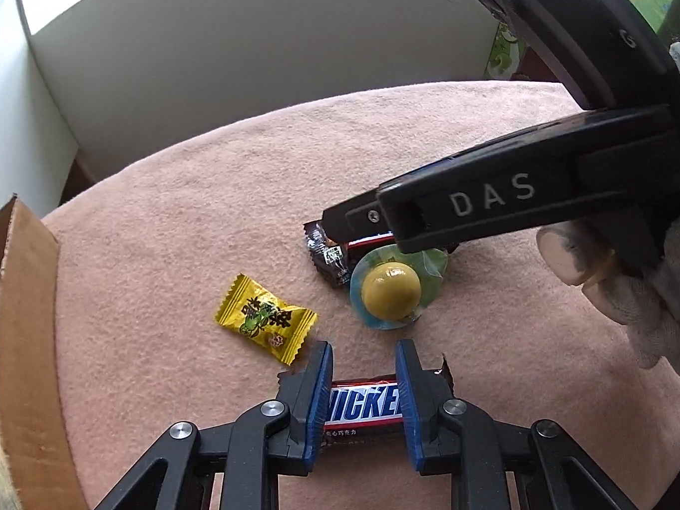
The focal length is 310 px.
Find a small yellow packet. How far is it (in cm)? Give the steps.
Pixel: (250, 312)
Edge pixels: (252, 340), (277, 297)
Size in pixels = sqrt((277 - 252)^2 + (340 - 297)^2) = 50 px
Real size ≈ 2.4 cm
Depth = focal length * real size / size in pixels = 310 * 2.4 / 50 = 14.9 cm
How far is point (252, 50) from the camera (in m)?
0.476
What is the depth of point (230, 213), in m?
0.173
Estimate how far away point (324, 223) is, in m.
0.136
